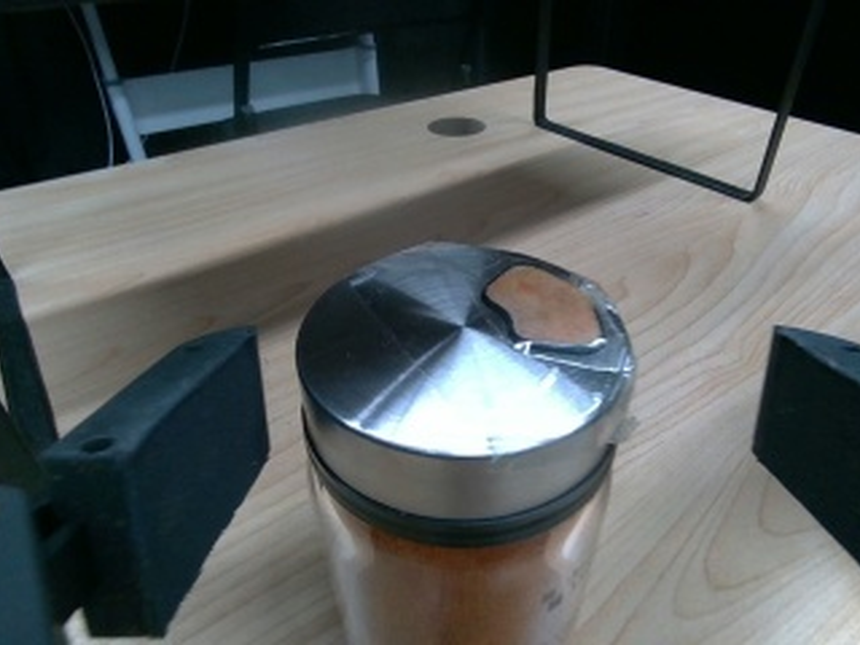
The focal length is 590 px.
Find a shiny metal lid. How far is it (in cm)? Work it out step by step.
Position in the image: (466, 356)
Opposite edges: (302, 381), (630, 381)
Apparent size = 630 - 302 = 328 px
Real size: about 3.4 cm
Distance from the camera = focal length * real size / apparent size = 590 * 3.4 / 328 = 6.1 cm
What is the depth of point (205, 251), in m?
0.23
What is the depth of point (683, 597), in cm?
11.8
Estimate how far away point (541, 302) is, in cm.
7.0
